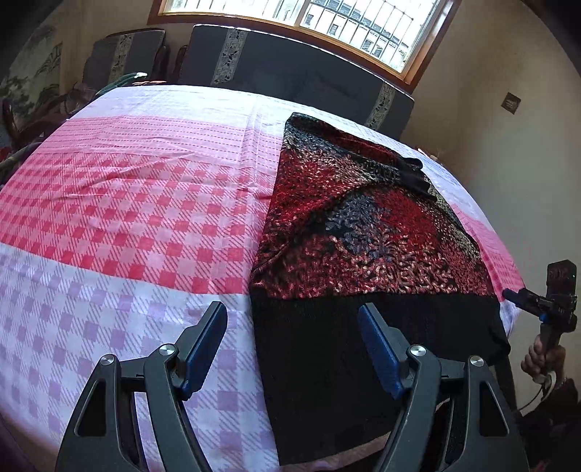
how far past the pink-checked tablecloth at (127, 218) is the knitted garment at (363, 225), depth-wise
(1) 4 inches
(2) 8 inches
1
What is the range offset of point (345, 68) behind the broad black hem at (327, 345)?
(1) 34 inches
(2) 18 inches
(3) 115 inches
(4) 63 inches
1
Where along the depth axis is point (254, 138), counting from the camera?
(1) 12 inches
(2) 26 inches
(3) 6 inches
1
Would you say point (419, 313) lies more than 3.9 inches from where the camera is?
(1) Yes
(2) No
1
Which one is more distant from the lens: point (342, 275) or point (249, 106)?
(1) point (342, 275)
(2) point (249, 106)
2
